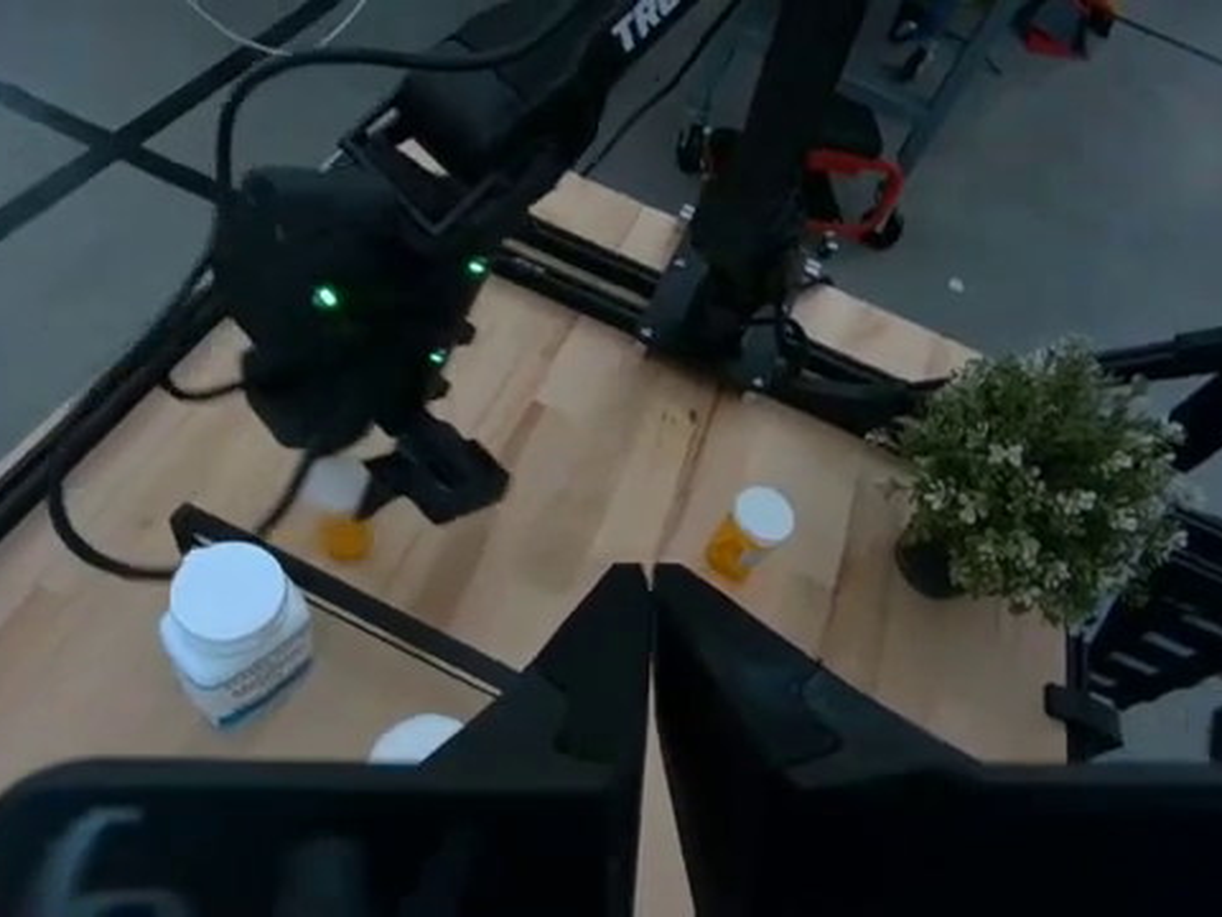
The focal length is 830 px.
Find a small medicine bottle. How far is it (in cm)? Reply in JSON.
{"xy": [342, 495], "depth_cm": 50.3}
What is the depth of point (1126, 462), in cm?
48.2
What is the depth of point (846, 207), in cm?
231.1
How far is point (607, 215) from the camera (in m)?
0.828
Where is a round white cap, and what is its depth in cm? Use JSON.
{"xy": [230, 584], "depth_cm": 29.7}
